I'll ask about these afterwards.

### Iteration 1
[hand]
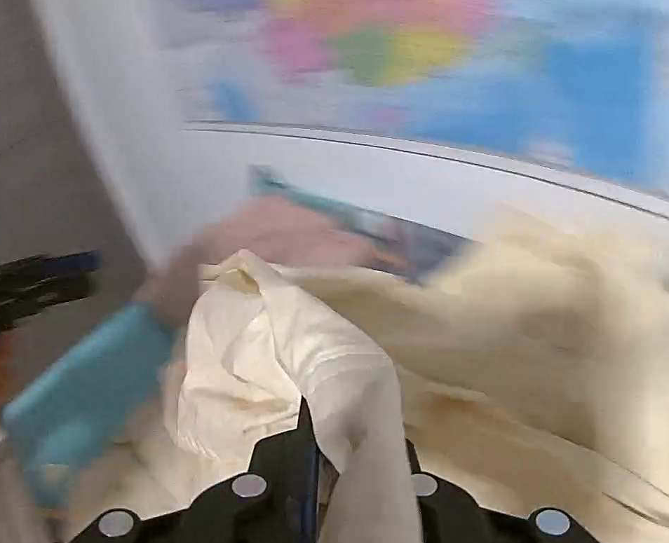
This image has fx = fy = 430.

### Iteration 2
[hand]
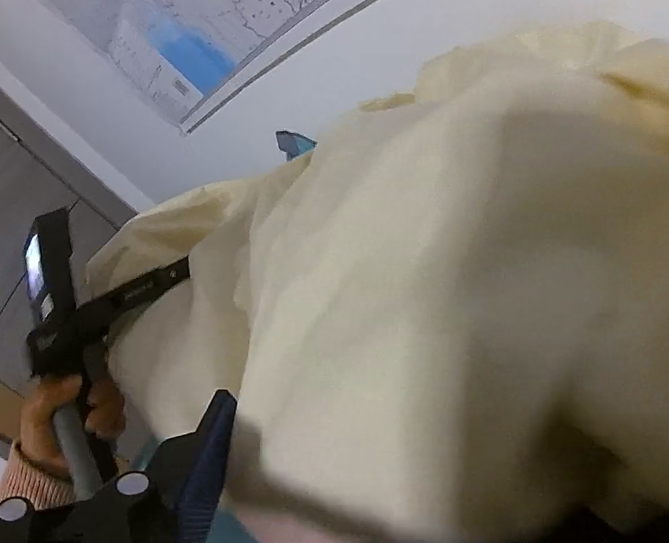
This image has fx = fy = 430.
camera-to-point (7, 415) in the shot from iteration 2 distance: 105 cm

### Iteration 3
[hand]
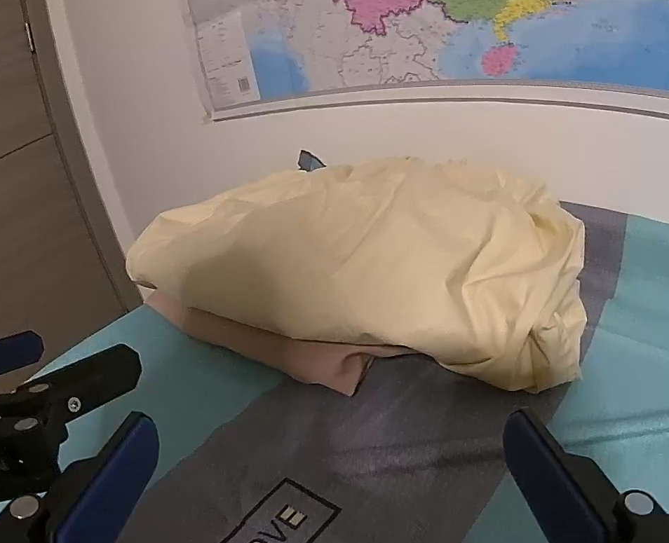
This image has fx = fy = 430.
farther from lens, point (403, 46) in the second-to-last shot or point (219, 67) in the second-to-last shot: point (219, 67) in the second-to-last shot
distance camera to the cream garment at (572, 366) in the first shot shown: 30 cm
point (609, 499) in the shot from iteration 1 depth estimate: 20 cm
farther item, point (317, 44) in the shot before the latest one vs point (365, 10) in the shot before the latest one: point (317, 44) in the shot before the latest one
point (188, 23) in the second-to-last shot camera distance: 35 cm
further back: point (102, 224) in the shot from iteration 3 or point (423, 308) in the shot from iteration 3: point (102, 224) in the shot from iteration 3
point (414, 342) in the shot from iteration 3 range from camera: 25 cm
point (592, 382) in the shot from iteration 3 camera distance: 24 cm
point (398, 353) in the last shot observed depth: 28 cm
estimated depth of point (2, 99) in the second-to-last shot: 98 cm
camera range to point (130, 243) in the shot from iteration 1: 156 cm
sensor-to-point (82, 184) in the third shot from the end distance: 136 cm
